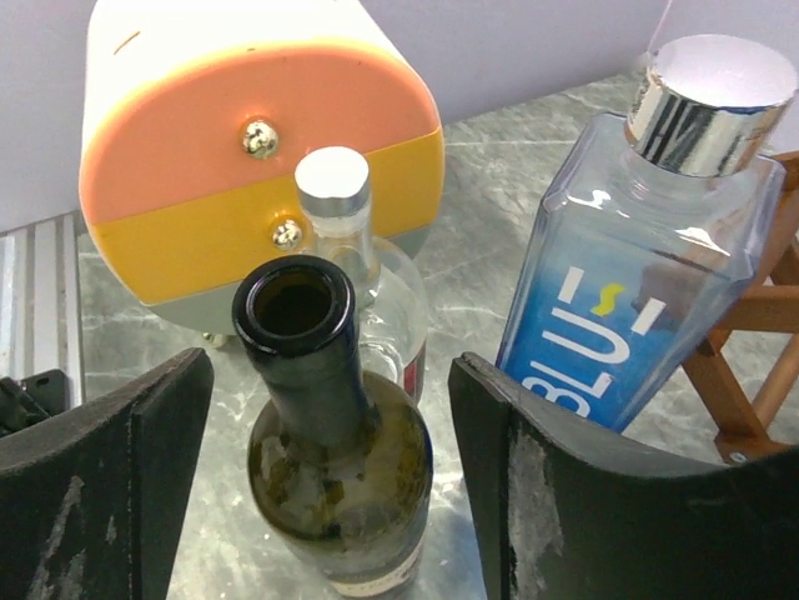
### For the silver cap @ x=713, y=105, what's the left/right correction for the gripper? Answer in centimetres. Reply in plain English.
Estimate: 9.2cm to the right.

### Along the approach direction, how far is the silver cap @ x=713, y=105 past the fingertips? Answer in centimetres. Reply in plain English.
3.6cm in the pointing direction.

